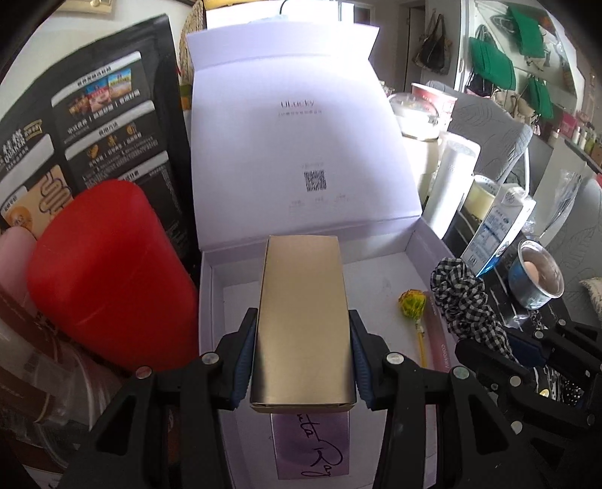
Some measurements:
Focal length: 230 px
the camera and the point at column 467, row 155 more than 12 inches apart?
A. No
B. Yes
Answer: A.
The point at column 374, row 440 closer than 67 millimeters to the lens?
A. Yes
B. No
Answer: B.
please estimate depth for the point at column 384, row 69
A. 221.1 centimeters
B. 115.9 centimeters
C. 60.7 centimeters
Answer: A.
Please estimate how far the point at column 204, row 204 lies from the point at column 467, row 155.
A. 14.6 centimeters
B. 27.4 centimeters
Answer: B.
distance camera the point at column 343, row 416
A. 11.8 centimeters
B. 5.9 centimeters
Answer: A.
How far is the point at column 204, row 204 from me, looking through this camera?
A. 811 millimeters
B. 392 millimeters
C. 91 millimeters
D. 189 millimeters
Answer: D.
